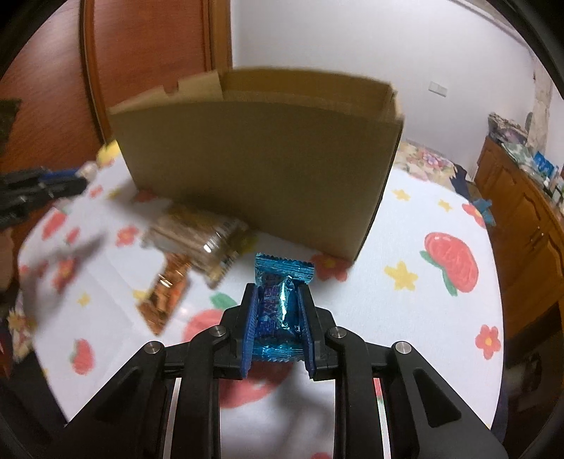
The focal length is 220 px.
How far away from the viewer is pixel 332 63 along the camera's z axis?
138.1 centimetres

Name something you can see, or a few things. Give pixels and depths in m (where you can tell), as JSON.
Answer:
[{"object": "wooden door", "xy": [148, 64]}, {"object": "blue foil snack", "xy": [280, 300], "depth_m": 0.111}]

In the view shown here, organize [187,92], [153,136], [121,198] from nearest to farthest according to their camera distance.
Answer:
[153,136] < [121,198] < [187,92]

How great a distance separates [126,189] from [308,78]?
0.32 meters

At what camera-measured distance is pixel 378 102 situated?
0.25m

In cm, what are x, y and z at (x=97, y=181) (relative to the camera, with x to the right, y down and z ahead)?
(-33.5, -9.8, 29.5)

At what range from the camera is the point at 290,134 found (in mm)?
114

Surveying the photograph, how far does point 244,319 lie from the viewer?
0.09 m

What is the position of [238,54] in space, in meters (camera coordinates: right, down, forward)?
(-0.374, -1.792, 1.601)

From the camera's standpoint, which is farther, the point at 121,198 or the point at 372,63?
the point at 372,63

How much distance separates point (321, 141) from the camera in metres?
0.11

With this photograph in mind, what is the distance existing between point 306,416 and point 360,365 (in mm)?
78

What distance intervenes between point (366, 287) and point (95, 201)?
382 millimetres

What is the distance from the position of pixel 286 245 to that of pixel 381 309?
9.6cm

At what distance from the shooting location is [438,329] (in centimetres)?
12.5

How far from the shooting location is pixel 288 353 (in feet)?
0.32

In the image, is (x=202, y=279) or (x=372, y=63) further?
(x=372, y=63)

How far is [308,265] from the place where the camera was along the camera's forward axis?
12.6 centimetres
